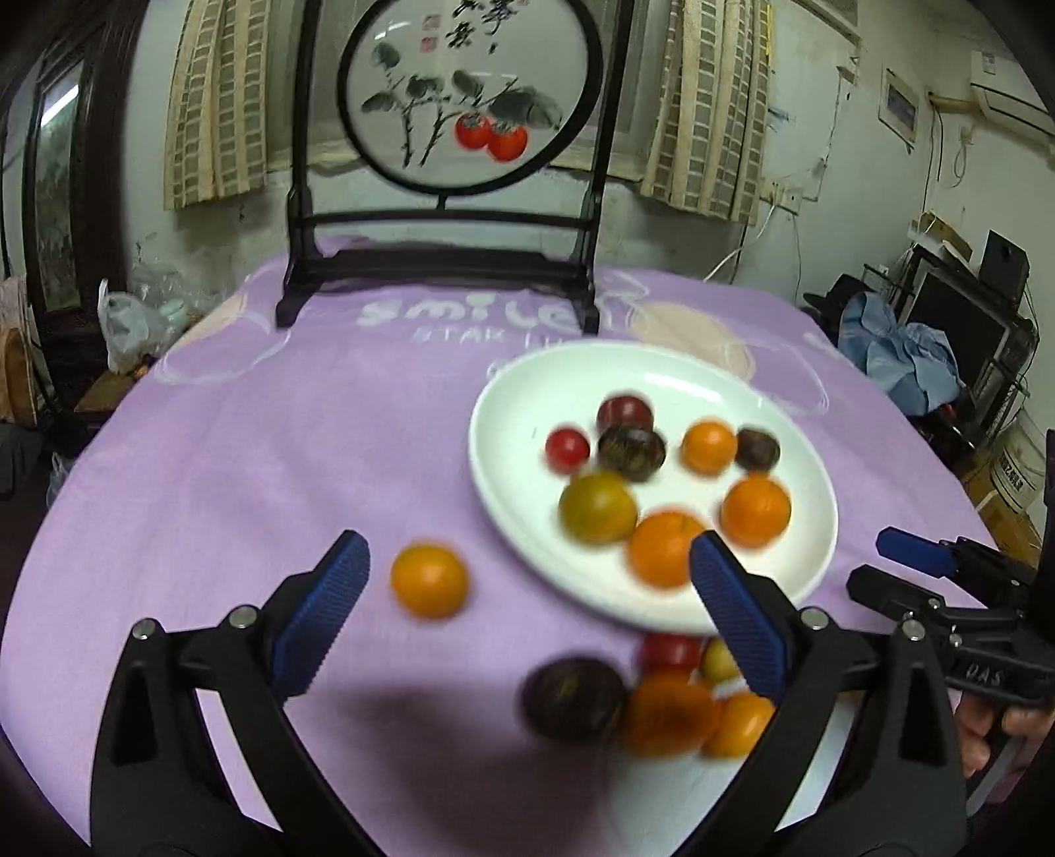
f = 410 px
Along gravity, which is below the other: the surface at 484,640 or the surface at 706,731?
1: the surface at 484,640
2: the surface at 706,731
1: the surface at 484,640
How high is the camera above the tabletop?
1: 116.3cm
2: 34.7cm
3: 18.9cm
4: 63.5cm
3: 18.9cm
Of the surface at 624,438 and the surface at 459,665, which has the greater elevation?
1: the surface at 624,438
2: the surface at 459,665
1: the surface at 624,438
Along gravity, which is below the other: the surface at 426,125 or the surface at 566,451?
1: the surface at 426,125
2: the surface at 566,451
2: the surface at 566,451
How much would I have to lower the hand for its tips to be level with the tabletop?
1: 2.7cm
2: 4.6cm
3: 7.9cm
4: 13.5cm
3: 7.9cm
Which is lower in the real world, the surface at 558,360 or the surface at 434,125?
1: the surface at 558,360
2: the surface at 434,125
1: the surface at 558,360
